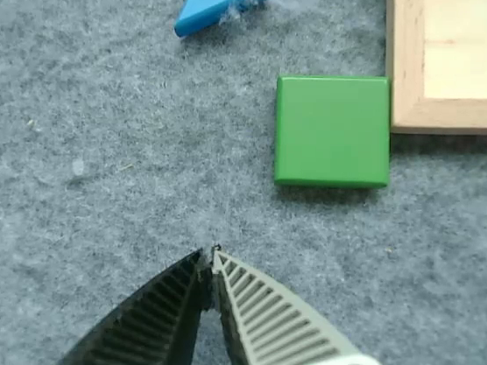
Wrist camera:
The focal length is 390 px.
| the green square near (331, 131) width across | 3.5 centimeters |
